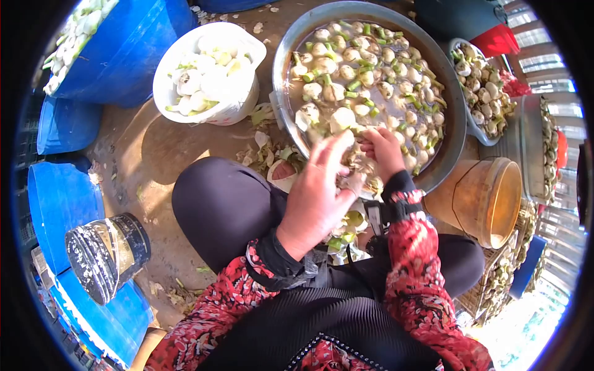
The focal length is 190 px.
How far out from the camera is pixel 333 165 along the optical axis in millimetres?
233

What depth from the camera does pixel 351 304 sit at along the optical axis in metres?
0.208

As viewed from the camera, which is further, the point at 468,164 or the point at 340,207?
the point at 468,164

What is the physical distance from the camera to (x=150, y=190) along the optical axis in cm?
58.1

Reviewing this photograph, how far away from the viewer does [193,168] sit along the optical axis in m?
0.214

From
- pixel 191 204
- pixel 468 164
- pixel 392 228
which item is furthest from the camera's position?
pixel 468 164

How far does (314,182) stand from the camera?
0.227 meters

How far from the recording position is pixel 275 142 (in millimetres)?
599

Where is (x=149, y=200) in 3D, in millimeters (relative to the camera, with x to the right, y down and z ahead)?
(-621, 53, 586)

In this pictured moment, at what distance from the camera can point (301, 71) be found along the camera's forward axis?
0.438 metres

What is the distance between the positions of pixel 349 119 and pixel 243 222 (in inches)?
12.57

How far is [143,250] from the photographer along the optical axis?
1.837 ft

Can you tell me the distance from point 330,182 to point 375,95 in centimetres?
39.6

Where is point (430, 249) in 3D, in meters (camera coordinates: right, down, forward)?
(0.220, 0.106, 0.259)

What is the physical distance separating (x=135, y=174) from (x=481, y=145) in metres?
1.664

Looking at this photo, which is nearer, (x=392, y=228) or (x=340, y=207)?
(x=340, y=207)

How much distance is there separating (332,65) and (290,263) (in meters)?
0.495

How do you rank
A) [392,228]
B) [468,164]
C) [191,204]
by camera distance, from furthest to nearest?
[468,164], [392,228], [191,204]

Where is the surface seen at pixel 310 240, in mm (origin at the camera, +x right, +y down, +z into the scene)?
(10, 64, 221)

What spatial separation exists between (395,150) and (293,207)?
0.743ft

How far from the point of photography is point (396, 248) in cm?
29.0

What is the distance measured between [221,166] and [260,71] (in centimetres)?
51.4
